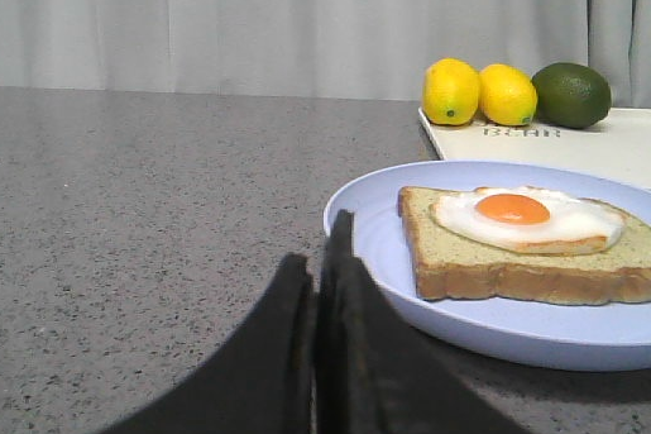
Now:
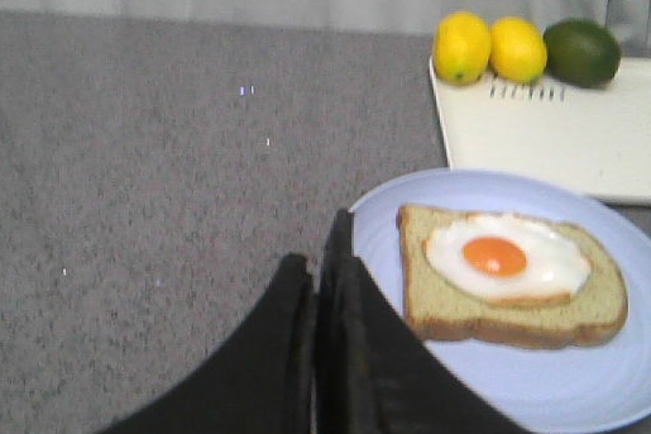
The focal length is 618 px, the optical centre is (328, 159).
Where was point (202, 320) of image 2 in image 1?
[174, 289]
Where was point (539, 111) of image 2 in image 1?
[536, 142]
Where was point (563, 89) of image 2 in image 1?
[557, 130]
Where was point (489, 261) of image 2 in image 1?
[508, 213]
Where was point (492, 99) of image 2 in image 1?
[486, 135]
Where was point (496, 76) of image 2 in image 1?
[487, 122]
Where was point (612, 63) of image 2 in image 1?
[603, 102]
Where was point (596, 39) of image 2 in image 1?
[585, 76]
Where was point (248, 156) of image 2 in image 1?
[232, 171]
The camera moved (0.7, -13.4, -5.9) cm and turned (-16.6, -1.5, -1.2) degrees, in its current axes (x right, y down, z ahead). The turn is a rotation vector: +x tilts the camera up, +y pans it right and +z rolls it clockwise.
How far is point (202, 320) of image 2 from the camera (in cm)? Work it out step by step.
Same point in image 1: (174, 289)
Lens distortion: small
With the camera's turn undone = (174, 289) rotated by (16.6, 1.5, 1.2) degrees = (193, 105)
Shift in y = 105 − 320 = -215 px
Pixels from centre = 105 − 159 = -54 px
Depth = (focal length × move down − pixels from centre × move ahead) / shift = (618 × (-13.4) − (-54) × (-5.9)) / (-215) = (-8281.2 − 318.6) / (-215) = -8599.8 / (-215) = 40.0 cm
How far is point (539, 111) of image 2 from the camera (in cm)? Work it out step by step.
Same point in image 1: (536, 142)
Lens distortion: small
With the camera's turn undone = (536, 142) rotated by (16.6, 1.5, 1.2) degrees = (568, -40)
Shift in y = -40 − 111 = -151 px
Pixels from centre = -40 − 159 = -199 px
Depth = (focal length × move down − pixels from centre × move ahead) / shift = (618 × (-13.4) − (-199) × (-5.9)) / (-151) = (-8281.2 − 1174.1) / (-151) = -9455.3 / (-151) = 62.6 cm
